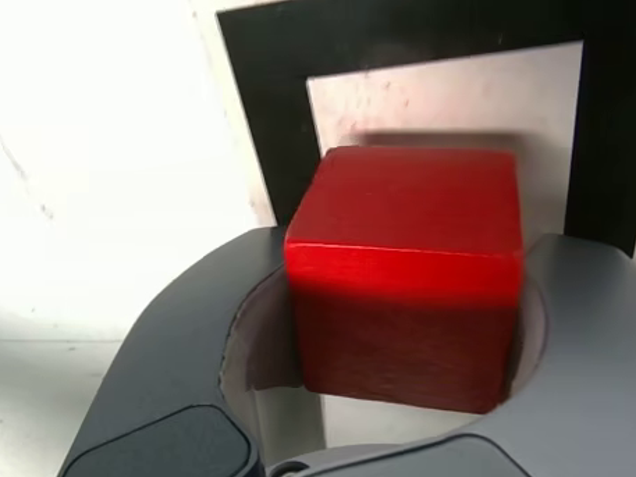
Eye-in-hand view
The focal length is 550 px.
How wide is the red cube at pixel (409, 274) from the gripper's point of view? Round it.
4 centimetres
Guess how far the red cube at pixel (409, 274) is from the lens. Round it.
9 centimetres
